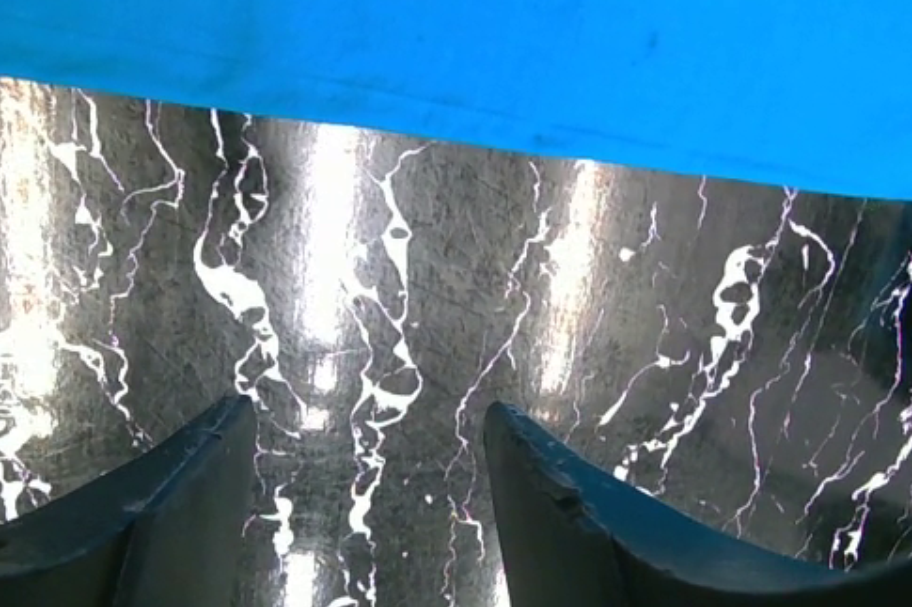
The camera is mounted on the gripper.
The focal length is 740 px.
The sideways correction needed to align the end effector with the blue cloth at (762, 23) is 144 millimetres right.
